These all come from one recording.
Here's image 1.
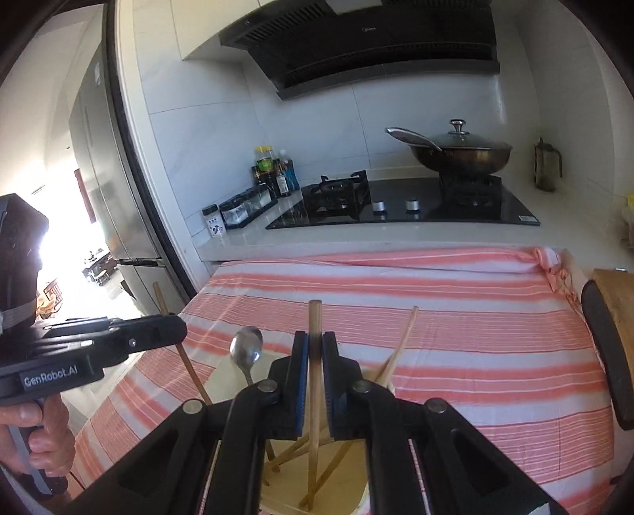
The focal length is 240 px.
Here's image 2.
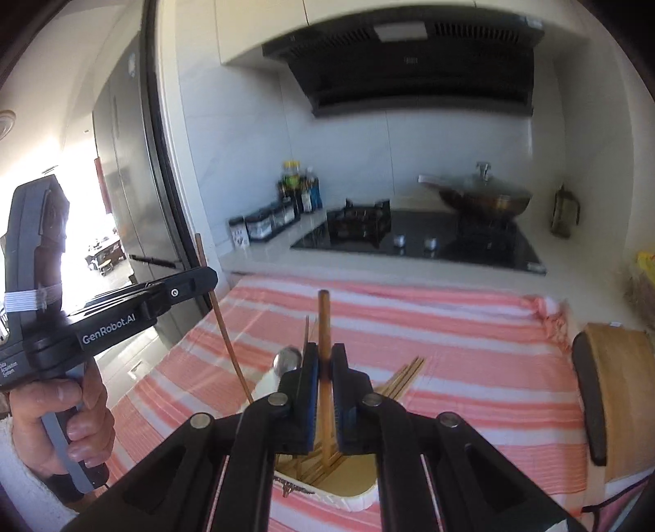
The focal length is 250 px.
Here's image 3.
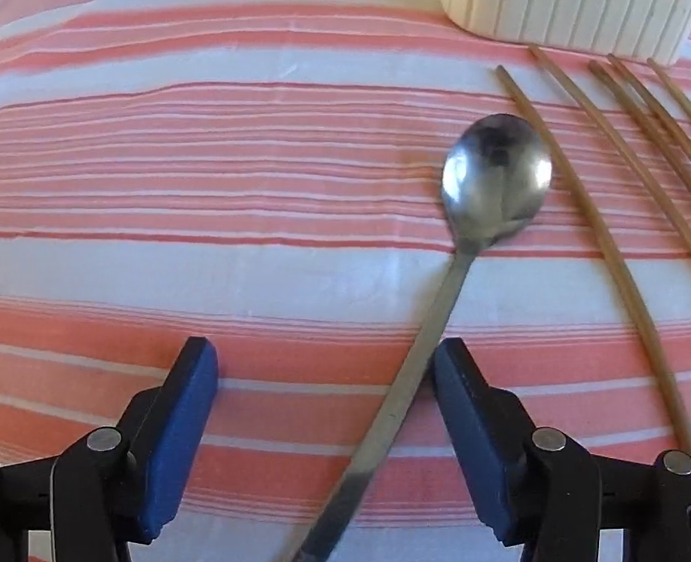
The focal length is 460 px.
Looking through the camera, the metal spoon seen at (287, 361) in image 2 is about twenty-nine centimetres away.
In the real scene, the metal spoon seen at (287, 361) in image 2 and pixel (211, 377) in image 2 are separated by twenty-five centimetres, point to point.
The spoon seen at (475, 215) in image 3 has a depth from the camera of fourteen centimetres.
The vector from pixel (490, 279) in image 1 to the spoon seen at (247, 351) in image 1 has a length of forty-two centimetres.
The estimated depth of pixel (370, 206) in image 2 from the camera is eighty-seven centimetres.
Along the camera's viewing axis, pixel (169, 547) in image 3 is ten centimetres out.
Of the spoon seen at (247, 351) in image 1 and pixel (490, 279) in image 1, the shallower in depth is the spoon seen at (247, 351) in image 1.
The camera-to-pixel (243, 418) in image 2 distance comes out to seven centimetres.
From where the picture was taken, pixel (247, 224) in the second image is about eighty-four centimetres away.
